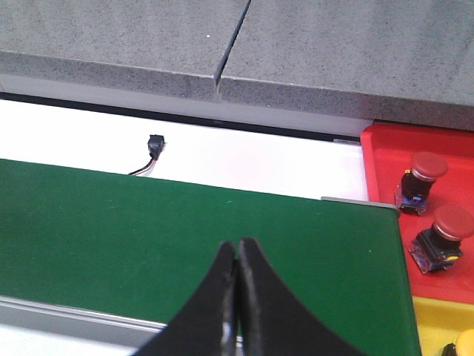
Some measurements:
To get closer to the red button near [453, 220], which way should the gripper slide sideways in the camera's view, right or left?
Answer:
Right
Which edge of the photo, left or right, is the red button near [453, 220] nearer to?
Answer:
Right
